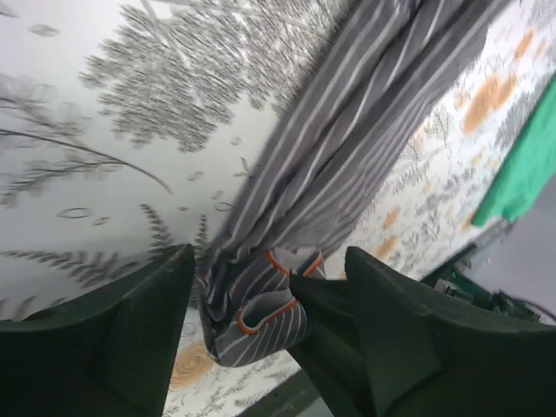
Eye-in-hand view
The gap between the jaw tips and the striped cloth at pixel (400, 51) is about 108 millimeters.
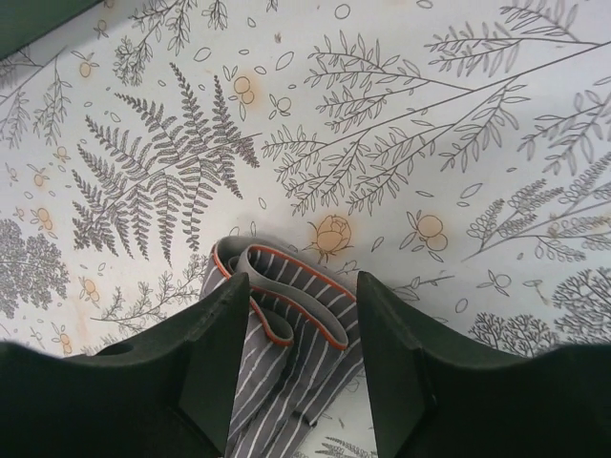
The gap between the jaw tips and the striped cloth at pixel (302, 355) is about 53 millimeters.
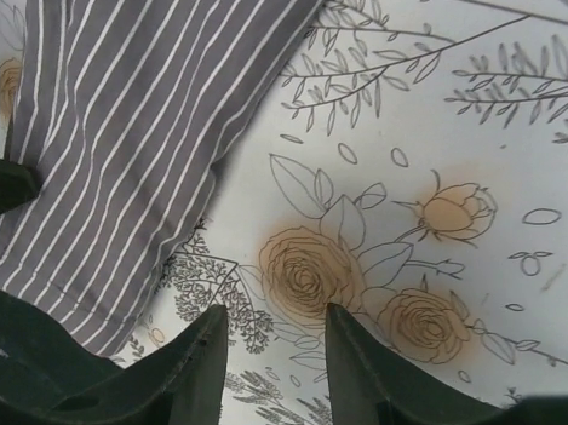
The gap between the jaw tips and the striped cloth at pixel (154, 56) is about 87 millimeters.
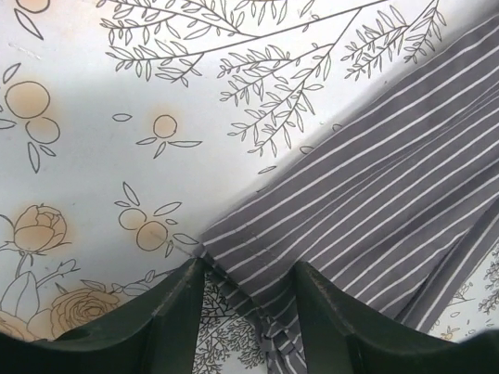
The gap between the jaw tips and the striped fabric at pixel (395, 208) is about 74 millimeters.
